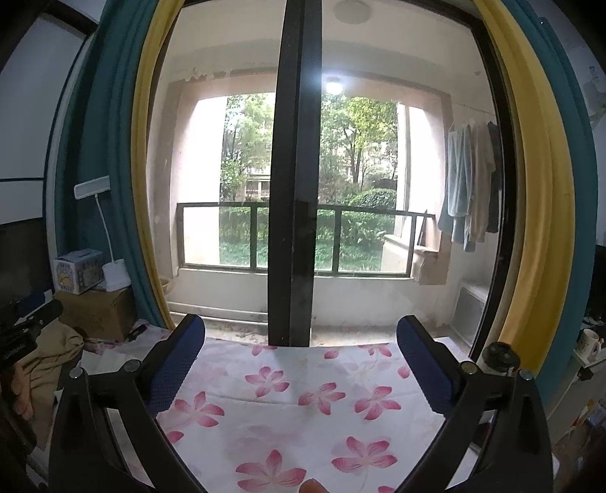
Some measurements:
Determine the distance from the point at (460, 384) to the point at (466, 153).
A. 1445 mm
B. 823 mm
A
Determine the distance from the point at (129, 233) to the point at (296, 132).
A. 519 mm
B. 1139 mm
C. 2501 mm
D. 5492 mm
A
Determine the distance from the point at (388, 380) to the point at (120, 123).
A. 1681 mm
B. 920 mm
B
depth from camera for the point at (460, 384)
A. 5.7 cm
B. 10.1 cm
A
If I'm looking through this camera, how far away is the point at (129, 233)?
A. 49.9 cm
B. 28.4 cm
A
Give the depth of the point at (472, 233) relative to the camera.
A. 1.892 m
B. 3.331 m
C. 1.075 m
C
